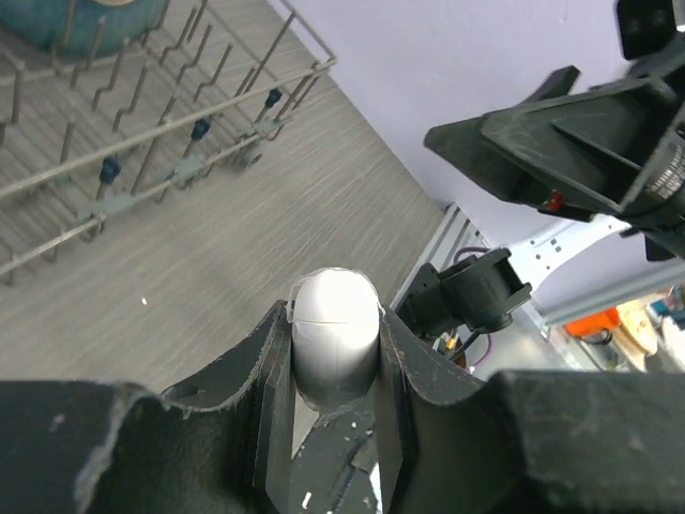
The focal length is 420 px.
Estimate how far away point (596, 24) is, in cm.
55.3
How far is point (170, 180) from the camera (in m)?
0.331
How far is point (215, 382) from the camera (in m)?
0.078
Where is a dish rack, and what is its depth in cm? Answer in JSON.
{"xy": [65, 141], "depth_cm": 35.5}
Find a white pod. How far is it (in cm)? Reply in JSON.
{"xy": [334, 316], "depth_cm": 11.0}
